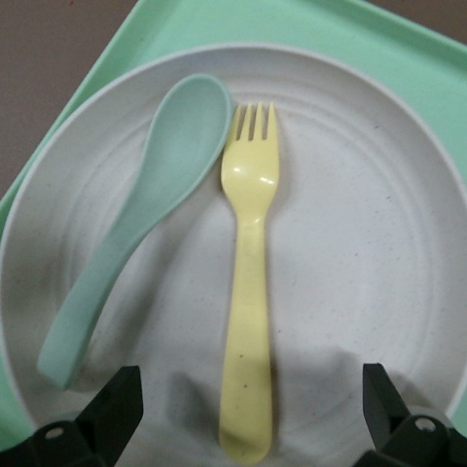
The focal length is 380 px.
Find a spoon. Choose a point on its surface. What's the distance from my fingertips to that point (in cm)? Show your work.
Where the fingertips would meet: pixel (253, 372), depth ~ 16.4 cm
Spoon: pixel (190, 126), depth ~ 17.1 cm
Ahead = object depth - fingertip depth = 17.1 - 16.4 = 0.7 cm
Right of the fingertips ~ -2.9 cm
Down from the fingertips ~ -10.9 cm
Total distance = sqrt(ahead**2 + right**2 + down**2) = sqrt(0.7**2 + (-2.9)**2 + (-10.9)**2) = 11.3 cm
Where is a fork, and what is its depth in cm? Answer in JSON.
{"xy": [250, 165], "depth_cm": 16.9}
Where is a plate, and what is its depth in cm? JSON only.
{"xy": [376, 265], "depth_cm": 16.7}
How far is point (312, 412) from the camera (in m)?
0.158
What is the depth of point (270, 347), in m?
0.166
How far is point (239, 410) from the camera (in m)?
0.155
